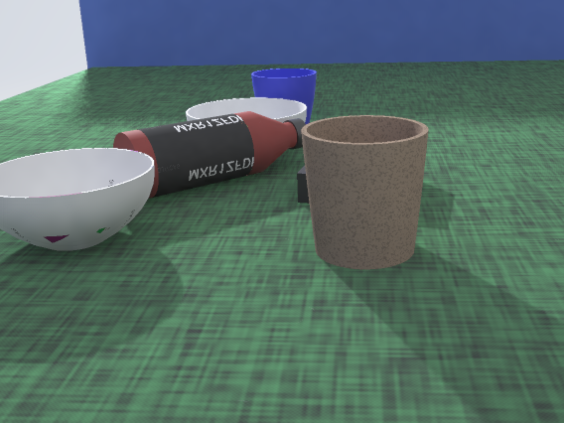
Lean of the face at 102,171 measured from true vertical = 21°
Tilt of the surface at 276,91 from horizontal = 83°
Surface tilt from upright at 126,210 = 27°
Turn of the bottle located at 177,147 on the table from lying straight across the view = 35°
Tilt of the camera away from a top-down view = 70°
